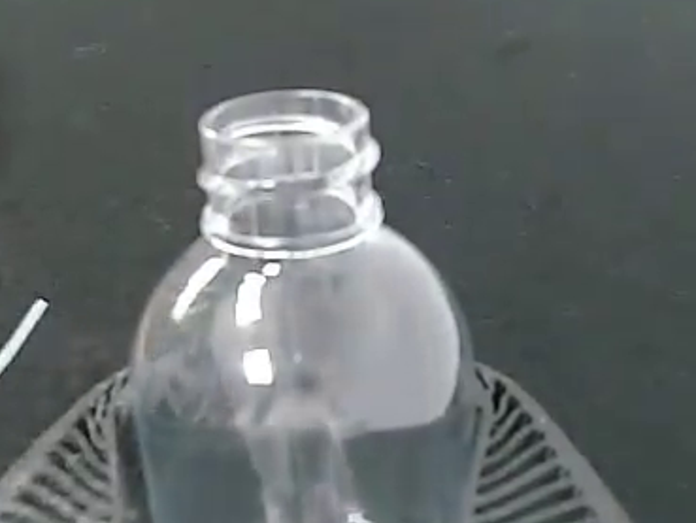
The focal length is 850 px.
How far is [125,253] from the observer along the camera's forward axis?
0.295 metres

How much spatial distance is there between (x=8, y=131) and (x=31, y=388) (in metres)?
0.121

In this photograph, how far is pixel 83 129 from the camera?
33.6cm

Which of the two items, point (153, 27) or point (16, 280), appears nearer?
point (16, 280)

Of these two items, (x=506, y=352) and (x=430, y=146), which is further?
(x=430, y=146)

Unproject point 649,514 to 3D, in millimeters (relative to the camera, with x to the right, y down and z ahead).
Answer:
(86, 72, 248)

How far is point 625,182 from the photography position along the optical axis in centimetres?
33.5

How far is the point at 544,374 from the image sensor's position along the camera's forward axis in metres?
0.275

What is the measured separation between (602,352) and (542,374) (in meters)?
0.023

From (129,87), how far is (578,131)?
0.187 m

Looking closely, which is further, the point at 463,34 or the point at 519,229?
the point at 463,34

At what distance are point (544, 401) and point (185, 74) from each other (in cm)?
20.2

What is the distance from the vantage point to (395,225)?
0.312 m

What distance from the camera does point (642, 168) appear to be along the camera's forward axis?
340mm

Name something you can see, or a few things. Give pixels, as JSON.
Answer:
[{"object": "clear bottle", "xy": [293, 416]}]

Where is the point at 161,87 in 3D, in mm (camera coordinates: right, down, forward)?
(-78, -73, 355)

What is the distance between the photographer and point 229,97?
0.353 metres

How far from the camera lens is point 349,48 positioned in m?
0.380
